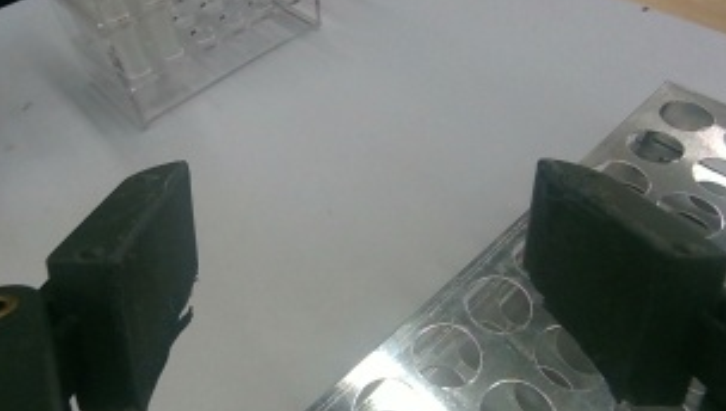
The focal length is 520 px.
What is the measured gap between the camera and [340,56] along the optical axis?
363 mm

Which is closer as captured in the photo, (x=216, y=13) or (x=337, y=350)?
(x=337, y=350)

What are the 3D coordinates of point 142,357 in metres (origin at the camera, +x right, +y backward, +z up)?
(-0.032, -0.073, -0.022)

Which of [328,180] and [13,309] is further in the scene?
[328,180]

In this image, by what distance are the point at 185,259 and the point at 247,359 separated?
14.7 centimetres

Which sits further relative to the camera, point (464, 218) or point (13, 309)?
point (464, 218)

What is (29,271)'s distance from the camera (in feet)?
0.840

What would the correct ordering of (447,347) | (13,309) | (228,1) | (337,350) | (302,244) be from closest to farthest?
(13,309) < (447,347) < (337,350) < (302,244) < (228,1)

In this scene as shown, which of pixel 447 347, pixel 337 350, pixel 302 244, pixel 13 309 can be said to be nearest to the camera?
pixel 13 309

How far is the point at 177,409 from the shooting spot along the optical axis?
0.698 ft

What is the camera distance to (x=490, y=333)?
6.03 inches

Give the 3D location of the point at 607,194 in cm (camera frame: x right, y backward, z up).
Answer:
(4.0, -8.9, 0.2)

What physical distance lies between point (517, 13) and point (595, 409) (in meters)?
0.321

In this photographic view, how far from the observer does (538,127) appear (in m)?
0.311

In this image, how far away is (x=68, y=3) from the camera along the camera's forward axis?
286 millimetres

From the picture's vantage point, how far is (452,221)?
27.1cm

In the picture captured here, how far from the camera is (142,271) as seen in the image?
7.4cm

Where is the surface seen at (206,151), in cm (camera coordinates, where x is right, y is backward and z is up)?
(-9.5, -30.6, 3.2)

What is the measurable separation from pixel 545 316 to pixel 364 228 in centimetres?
12.7

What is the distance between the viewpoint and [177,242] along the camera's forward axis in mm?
89

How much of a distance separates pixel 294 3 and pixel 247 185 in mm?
145

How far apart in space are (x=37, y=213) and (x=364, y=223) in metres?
0.185
